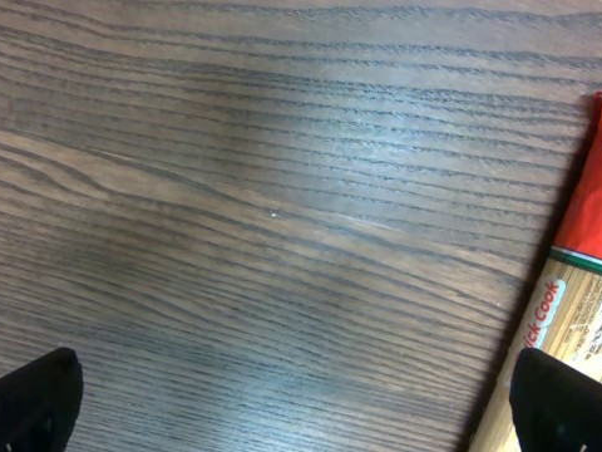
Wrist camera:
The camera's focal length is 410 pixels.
What's the camera depth reading for point [77, 165], in metres? Just the number.
Answer:
0.166
Tell me the distance from the viewpoint to point [280, 334]. In metres, please. Just the number.
Answer:
0.181
Would you say point [227, 109] lies more than 0.26m from where the camera is? Return a boolean.
Answer:
False
For this image, determine the depth of point [280, 357]. In metres, please. Just the number.
Answer:
0.183
For this image, is point [383, 75] less than 0.4m away from the camera? Return a boolean.
Answer:
True
What is the Euclidean distance between point [131, 343] and point [346, 176], in metres? Just the number.
Answer:
0.120
Compute the depth of point [346, 176] in camera coordinates. In metres, please. Just the number.
Answer:
0.173
From this vantage point, how far off is point [131, 343], in metres? Just the number.
Answer:
0.178
